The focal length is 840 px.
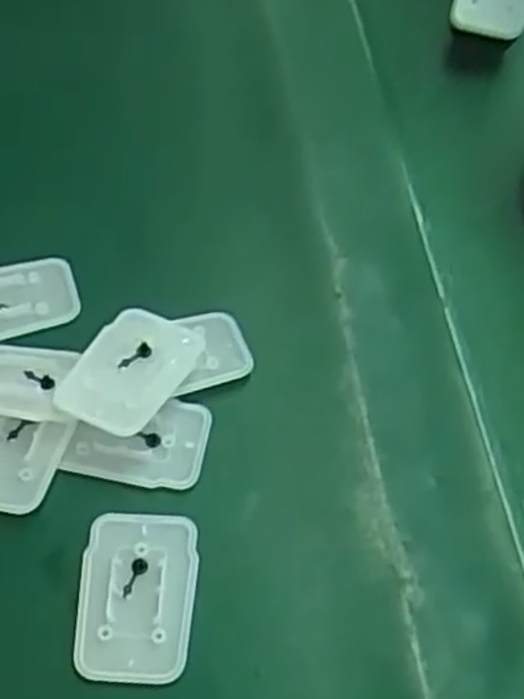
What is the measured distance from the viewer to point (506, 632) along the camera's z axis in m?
0.310

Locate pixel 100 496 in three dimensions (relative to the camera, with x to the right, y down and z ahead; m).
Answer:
(-0.068, 0.062, 0.344)

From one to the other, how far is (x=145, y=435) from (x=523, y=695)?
0.180 metres

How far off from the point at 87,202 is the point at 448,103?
693mm

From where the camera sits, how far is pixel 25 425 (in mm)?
356

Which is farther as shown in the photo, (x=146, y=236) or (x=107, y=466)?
(x=146, y=236)

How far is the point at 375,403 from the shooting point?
369mm

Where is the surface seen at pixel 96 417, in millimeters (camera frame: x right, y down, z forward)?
(-69, 29, 348)

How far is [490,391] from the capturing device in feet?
1.266

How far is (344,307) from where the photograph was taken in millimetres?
401

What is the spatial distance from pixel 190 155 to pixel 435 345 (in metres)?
0.710

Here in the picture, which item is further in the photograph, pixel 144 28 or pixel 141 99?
pixel 141 99

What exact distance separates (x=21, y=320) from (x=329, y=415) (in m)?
0.152

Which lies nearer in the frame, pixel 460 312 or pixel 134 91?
pixel 460 312

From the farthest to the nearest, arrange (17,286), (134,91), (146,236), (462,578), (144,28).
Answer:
(146,236), (134,91), (144,28), (17,286), (462,578)

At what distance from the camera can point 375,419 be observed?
364 millimetres

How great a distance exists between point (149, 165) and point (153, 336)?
0.748 metres

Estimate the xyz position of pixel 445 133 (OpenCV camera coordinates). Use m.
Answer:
(0.101, -0.118, 0.504)

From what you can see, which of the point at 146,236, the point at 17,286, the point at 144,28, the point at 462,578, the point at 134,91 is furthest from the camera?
the point at 146,236

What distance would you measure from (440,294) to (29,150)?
0.733 metres

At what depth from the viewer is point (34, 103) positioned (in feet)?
3.090

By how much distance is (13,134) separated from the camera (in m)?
0.992

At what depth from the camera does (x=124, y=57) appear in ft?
2.860
